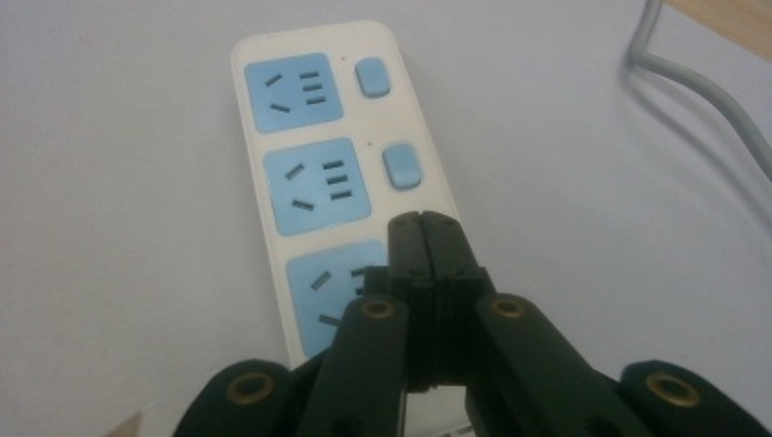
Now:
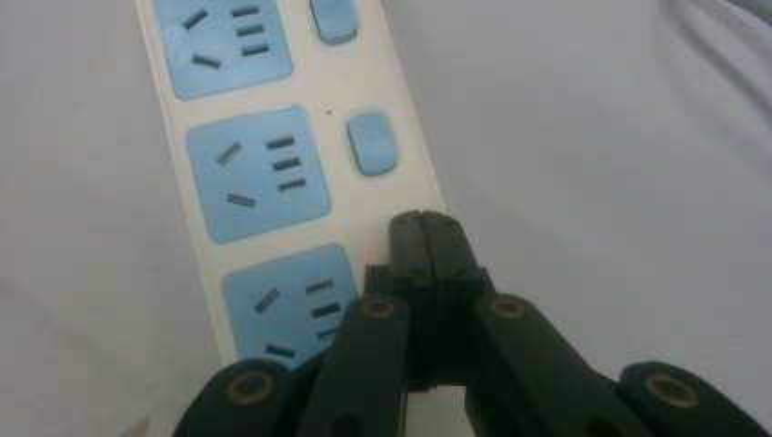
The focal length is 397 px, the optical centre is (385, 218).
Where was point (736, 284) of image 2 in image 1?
[706, 296]
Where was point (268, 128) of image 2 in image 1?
[324, 154]
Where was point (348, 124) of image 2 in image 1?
[384, 152]
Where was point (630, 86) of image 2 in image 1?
[600, 137]
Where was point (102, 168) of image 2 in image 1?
[184, 190]
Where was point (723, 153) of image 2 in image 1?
[681, 189]
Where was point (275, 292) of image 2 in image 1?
[327, 274]
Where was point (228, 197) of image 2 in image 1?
[293, 202]
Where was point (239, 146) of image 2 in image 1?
[302, 166]
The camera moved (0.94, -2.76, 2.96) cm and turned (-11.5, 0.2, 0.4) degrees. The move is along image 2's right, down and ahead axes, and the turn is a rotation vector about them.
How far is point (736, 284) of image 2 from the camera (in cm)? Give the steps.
In image 1: (706, 296)
Lens distortion: small
Corrected for the turn = (706, 296) rotated by (11.5, -0.2, -0.4) degrees = (698, 213)
Disparity in y = 213 − 284 = -71 px
Pixels from centre = 213 − 218 = -5 px
Depth = (focal length × move down − pixels from centre × move ahead) / disparity = (397 × (-2.76) − (-5) × 2.96) / (-71) = (-1095.72 − (-14.8)) / (-71) = -1080.92 / (-71) = 15.2 cm
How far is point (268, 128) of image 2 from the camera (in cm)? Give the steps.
In image 1: (324, 154)
Lens distortion: small
Corrected for the turn = (324, 154) rotated by (11.5, -0.2, -0.4) degrees = (318, 69)
Disparity in y = 69 − 128 = -59 px
Pixels from centre = 69 − 218 = -149 px
Depth = (focal length × move down − pixels from centre × move ahead) / disparity = (397 × (-2.76) − (-149) × 2.96) / (-59) = (-1095.72 − (-441.04)) / (-59) = -654.68 / (-59) = 11.1 cm
